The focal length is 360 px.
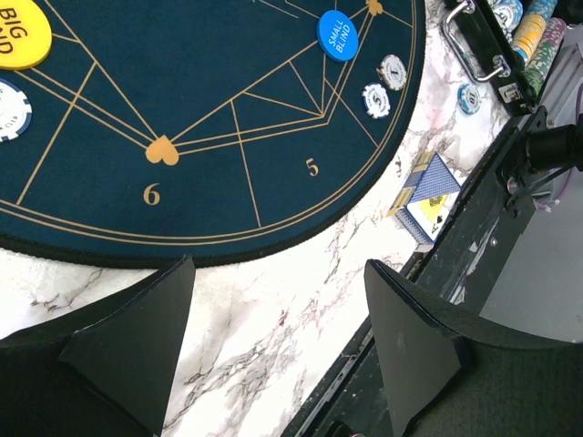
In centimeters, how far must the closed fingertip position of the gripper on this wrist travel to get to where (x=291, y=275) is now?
18.3

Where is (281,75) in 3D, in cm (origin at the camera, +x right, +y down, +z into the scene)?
(-1.2, -13.5, 32.6)

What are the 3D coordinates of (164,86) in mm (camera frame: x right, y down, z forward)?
(-99, -104, 270)

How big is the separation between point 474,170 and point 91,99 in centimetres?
46.8

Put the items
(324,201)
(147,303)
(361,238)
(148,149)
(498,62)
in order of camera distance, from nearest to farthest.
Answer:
(147,303)
(148,149)
(324,201)
(361,238)
(498,62)

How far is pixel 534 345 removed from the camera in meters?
0.062

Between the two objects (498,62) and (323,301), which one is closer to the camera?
(323,301)

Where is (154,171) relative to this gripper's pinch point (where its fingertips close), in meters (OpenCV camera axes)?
(-0.097, -0.057, 0.114)

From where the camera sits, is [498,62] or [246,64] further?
[498,62]

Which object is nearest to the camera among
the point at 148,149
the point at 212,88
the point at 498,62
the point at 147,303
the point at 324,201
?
the point at 147,303

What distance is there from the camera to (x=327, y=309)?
350 mm

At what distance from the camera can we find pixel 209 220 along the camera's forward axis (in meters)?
0.285

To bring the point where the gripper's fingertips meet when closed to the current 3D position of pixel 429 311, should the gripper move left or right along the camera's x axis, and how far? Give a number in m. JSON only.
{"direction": "right", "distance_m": 0.041}

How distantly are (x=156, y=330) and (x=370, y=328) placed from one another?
1.020 ft

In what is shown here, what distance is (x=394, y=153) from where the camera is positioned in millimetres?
404

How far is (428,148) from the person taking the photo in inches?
17.48

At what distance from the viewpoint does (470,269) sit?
0.480m

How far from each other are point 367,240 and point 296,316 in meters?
0.114

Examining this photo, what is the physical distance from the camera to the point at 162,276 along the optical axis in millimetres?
120

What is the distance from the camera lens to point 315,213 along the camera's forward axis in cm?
34.1

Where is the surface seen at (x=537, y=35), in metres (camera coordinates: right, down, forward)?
(0.356, -0.273, 0.516)

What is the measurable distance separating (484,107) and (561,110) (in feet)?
0.894

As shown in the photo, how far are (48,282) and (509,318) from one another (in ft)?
1.896

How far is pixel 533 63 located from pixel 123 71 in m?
0.558

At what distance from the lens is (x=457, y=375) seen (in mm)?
67

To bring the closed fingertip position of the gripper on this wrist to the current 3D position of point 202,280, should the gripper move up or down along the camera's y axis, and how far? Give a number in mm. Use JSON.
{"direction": "down", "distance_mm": 27}

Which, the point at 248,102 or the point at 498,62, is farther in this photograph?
the point at 498,62
